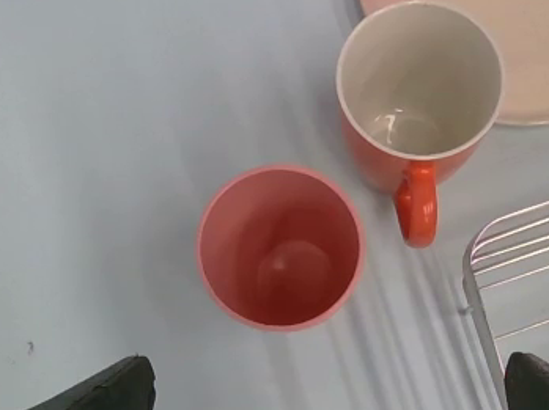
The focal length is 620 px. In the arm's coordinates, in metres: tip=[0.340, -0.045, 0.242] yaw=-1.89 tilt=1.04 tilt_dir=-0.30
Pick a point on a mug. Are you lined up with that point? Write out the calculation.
Mug: pixel (419, 82)
Spot straight below the gripper: (341, 386)
Gap right in the image ≈ 0.048 m
Gap up in the image ≈ 0.176 m
Image right, in the arm's axes = (cos(yaw), sin(yaw)) = (cos(-1.89), sin(-1.89)) = (-0.314, -0.949)
Image up, in the arm's axes = (-sin(yaw), cos(yaw)) = (0.949, -0.314)
Move = gap right · image right + gap up · image up = 0.048 · (-0.314, -0.949) + 0.176 · (0.949, -0.314) = (0.152, -0.101) m
Target = tip + move = (0.340, -0.045) + (0.152, -0.101) = (0.492, -0.146) m
Length of the move = √(0.152² + (-0.101)²) = 0.182 m
Lined up (within 0.02 m)? 0.182 ≥ 0.02, so no
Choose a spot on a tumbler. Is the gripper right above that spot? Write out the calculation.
Tumbler: pixel (279, 247)
Spot straight below the gripper: (341, 386)
Gap right in the image ≈ -0.038 m
Gap up in the image ≈ 0.086 m
Image right, in the arm's axes = (cos(yaw), sin(yaw)) = (cos(-1.89), sin(-1.89)) = (-0.314, -0.949)
Image up, in the arm's axes = (-sin(yaw), cos(yaw)) = (0.949, -0.314)
Move = gap right · image right + gap up · image up = -0.038 · (-0.314, -0.949) + 0.086 · (0.949, -0.314) = (0.094, 0.009) m
Target = tip + move = (0.340, -0.045) + (0.094, 0.009) = (0.434, -0.036) m
Length of the move = √(0.094² + 0.009²) = 0.094 m
Lined up (within 0.02 m)? 0.094 ≥ 0.02, so no
